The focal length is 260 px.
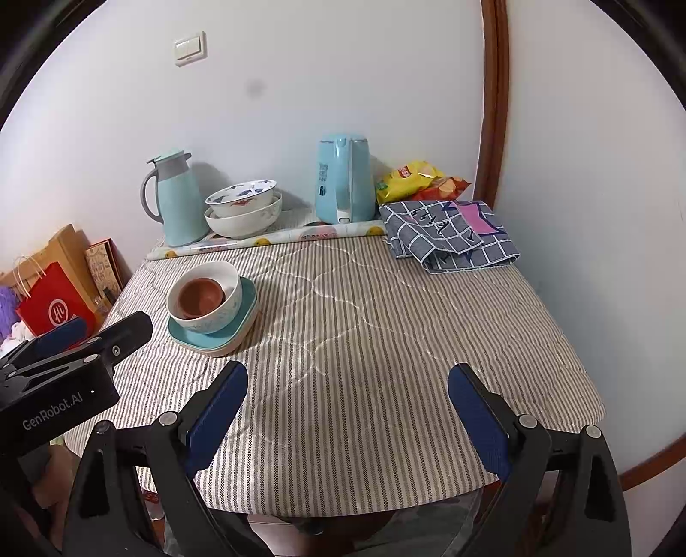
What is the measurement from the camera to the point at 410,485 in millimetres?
216

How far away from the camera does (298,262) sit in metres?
0.506

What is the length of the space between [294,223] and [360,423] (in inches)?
19.70

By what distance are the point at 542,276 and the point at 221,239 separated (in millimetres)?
790

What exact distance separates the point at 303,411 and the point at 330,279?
0.244 m

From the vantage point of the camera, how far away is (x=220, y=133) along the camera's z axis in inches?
21.32

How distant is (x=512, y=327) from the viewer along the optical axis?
1.209ft

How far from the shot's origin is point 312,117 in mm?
557

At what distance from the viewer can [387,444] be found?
0.253 m

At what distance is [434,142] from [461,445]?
0.713 meters

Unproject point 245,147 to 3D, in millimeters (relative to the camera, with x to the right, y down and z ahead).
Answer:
(-269, -380, 581)

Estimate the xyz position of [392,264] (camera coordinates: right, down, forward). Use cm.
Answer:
(8.4, -5.4, 49.6)

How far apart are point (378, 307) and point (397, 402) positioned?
0.530ft

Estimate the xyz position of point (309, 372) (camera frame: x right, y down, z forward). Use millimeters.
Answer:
(-49, 102, 324)

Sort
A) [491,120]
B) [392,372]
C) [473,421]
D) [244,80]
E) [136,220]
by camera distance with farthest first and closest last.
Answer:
[136,220]
[491,120]
[244,80]
[392,372]
[473,421]

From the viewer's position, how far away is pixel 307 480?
222mm

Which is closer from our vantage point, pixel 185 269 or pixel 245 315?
pixel 245 315

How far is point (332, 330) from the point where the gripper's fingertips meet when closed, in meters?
0.253

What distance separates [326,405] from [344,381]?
0.039 meters

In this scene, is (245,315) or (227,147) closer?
(245,315)

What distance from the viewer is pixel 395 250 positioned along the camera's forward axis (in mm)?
507

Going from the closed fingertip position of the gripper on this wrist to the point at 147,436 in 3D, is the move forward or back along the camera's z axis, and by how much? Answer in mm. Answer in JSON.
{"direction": "back", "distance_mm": 72}

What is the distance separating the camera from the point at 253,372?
1.062 ft

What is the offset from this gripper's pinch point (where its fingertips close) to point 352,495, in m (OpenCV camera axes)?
(0.003, 0.171, 0.082)

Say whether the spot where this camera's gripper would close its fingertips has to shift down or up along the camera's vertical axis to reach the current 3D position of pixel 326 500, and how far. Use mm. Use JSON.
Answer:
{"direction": "down", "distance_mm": 175}

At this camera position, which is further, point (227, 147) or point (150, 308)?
point (227, 147)

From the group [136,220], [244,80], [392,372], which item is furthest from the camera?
[136,220]
